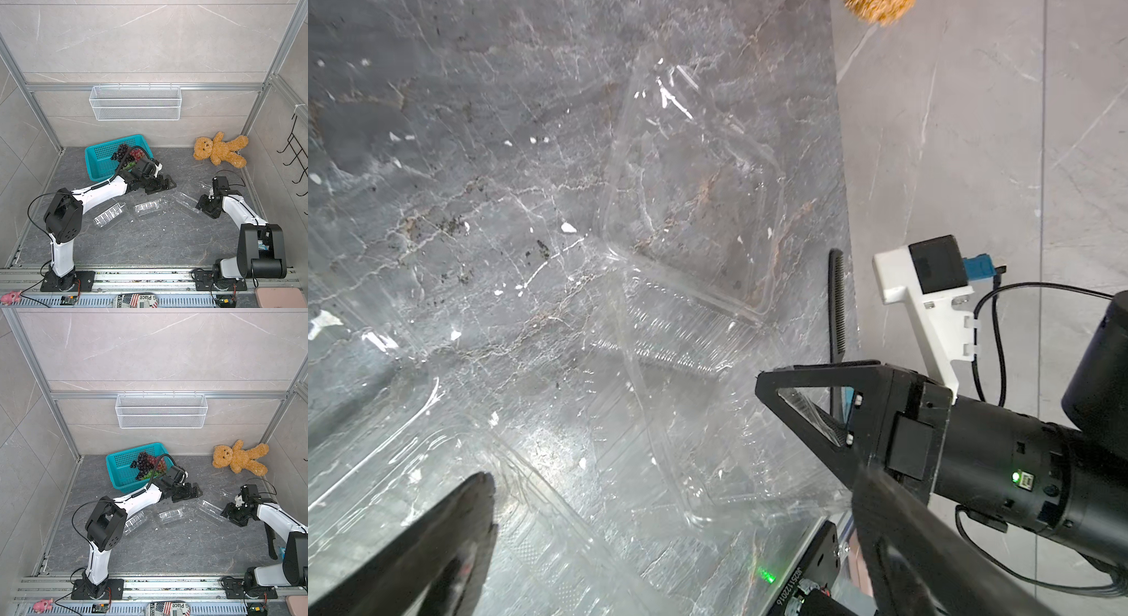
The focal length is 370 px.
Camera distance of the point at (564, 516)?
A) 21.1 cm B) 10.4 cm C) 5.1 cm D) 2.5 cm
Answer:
A
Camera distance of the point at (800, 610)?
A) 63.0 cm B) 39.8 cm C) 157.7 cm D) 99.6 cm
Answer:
B
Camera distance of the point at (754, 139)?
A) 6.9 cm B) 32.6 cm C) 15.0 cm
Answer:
B
